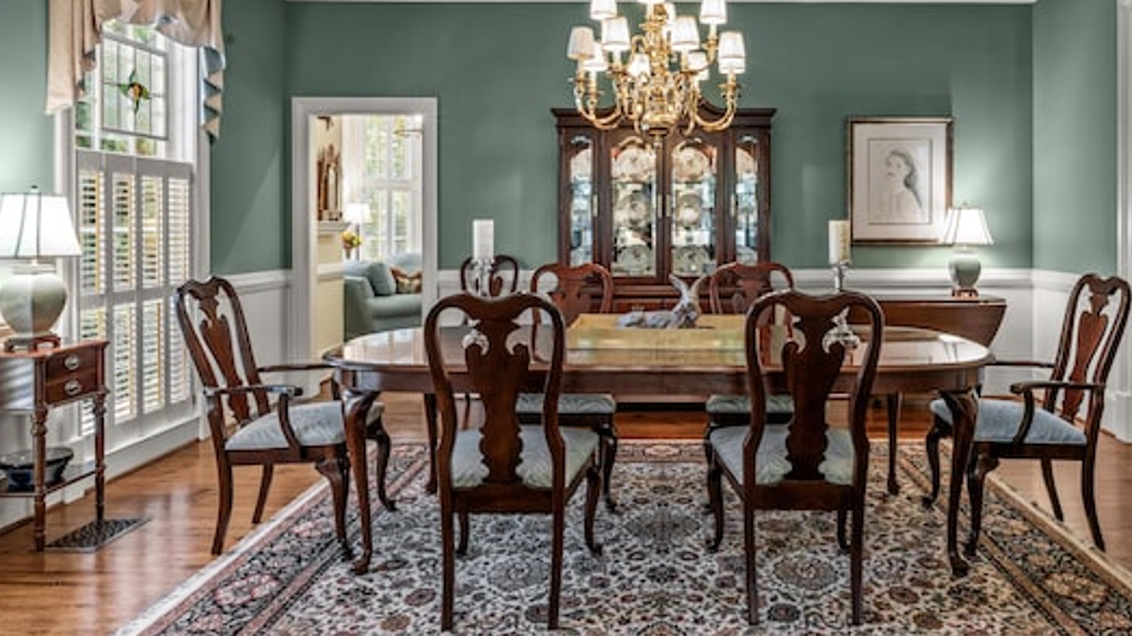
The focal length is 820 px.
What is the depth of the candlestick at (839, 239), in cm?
319.7
